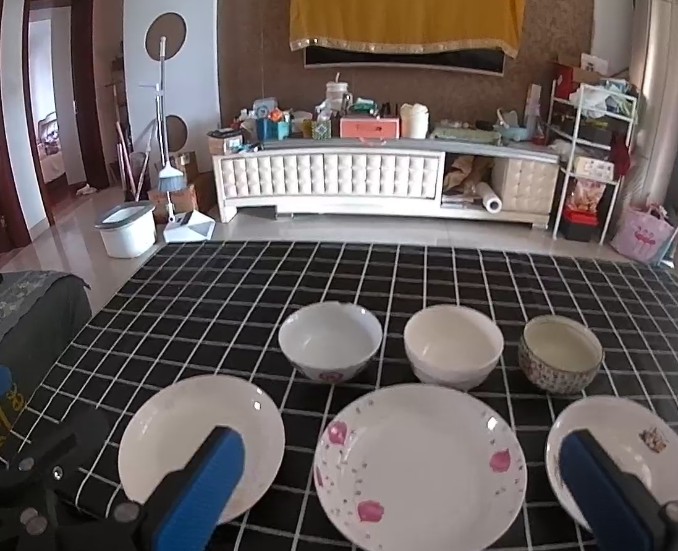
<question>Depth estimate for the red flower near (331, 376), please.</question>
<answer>approx. 0.385 meters</answer>
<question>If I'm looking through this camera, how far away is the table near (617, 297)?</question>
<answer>approx. 0.540 meters</answer>
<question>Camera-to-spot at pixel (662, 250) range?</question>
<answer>approx. 1.436 meters</answer>
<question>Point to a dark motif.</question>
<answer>(653, 441)</answer>
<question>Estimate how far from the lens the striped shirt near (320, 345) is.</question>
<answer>striped shirt not visible</answer>
